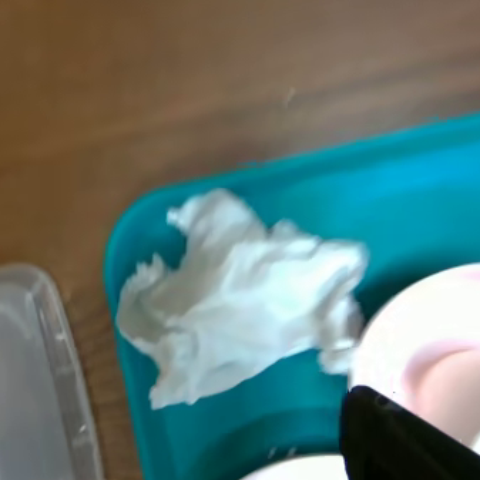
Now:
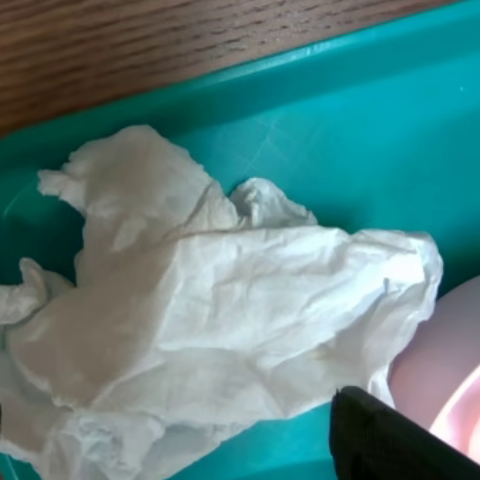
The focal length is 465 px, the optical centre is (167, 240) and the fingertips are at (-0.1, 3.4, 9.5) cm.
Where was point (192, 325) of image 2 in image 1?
[239, 283]
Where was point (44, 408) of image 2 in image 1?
[159, 328]
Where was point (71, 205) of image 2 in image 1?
[181, 230]
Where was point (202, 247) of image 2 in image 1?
[247, 247]
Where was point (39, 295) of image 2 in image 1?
[160, 273]
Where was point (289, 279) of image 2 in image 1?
[289, 262]
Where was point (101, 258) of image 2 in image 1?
[195, 254]
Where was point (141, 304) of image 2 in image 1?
[213, 272]
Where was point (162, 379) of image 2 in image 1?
[221, 311]
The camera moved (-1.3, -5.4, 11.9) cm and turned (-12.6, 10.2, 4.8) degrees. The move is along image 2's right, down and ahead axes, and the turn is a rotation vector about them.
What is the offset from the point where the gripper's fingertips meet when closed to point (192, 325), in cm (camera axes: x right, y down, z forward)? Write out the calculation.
Match in image 1: (239, 283)
Lens distortion: small
Without the rotation = (239, 283) rotated by (12.6, -10.2, -4.8) degrees = (155, 178)
Shift in y = 178 - 325 = -147 px
Pixels from centre = 178 - 240 = -62 px
Depth = (focal length × move down - pixels from centre × move ahead) / shift = (465 × (-5.4) - (-62) × 11.9) / (-147) = (-2511 - (-737.8)) / (-147) = -1773.2 / (-147) = 12.1 cm
Right of the camera = (x - centre x) × depth / focal length = (192 - 167) × 12.1 / 465 = 0.7 cm
Down from the camera = (y - centre y) × depth / focal length = (325 - 240) × 12.1 / 465 = 2.2 cm
From the fingertips = (right, down, depth) - fingertips = (0.7, 2.2, 12.1) - (-0.1, 3.4, 9.5) = (0.8, -1.2, 2.6) cm
If I closed now, would that point be between the fingertips? no
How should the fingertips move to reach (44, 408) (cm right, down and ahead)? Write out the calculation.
Match in image 1: (159, 328)
Lens distortion: small
Without the rotation = (159, 328) rotated by (12.6, -10.2, -4.8) degrees = (79, 229)
Shift in y = 229 - 408 = -179 px
Pixels from centre = 229 - 240 = -11 px
Depth = (focal length × move down - pixels from centre × move ahead) / shift = (465 × (-5.4) - (-11) × 11.9) / (-179) = (-2511 - (-130.9)) / (-179) = -2380.1 / (-179) = 13.3 cm
Right of the camera = (x - centre x) × depth / focal length = (44 - 167) × 13.3 / 465 = -3.5 cm
Down from the camera = (y - centre y) × depth / focal length = (408 - 240) × 13.3 / 465 = 4.8 cm
From the fingertips = (right, down, depth) - fingertips = (-3.5, 4.8, 13.3) - (-0.1, 3.4, 9.5) = (-3.4, 1.4, 3.8) cm
If I closed now, would that point be between the fingertips? no
